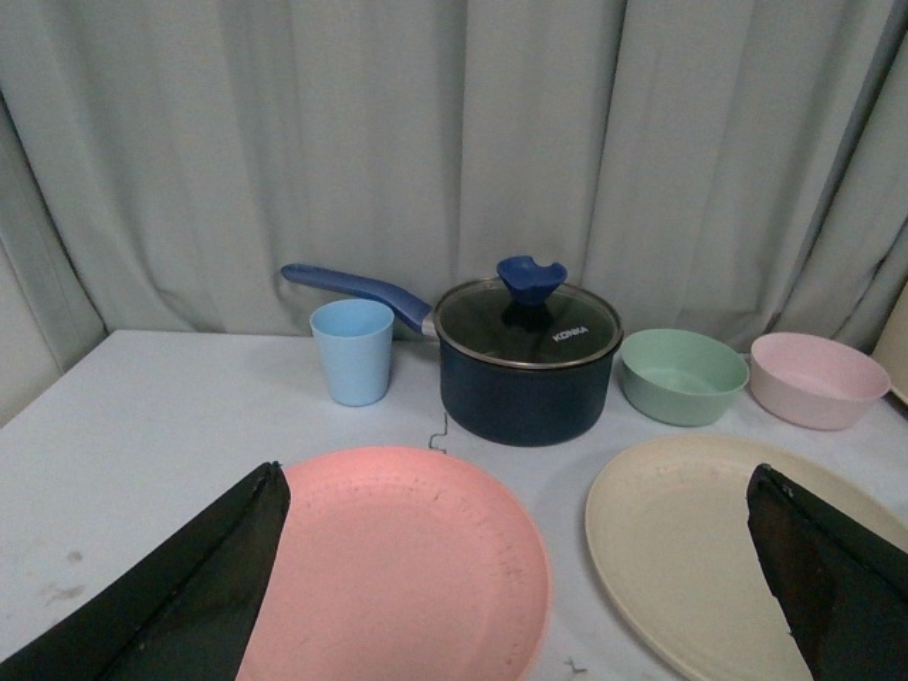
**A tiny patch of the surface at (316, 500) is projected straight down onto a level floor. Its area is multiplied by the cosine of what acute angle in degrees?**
about 33 degrees

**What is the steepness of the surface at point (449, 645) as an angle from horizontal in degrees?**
about 8 degrees

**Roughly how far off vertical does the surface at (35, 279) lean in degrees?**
about 1 degree

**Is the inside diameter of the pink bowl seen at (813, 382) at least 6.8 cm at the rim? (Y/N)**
Y

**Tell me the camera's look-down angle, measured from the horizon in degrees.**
about 31 degrees

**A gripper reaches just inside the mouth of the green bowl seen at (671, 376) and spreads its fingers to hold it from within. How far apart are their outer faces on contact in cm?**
about 11.5 cm

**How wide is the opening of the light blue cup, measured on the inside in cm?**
about 6.8 cm

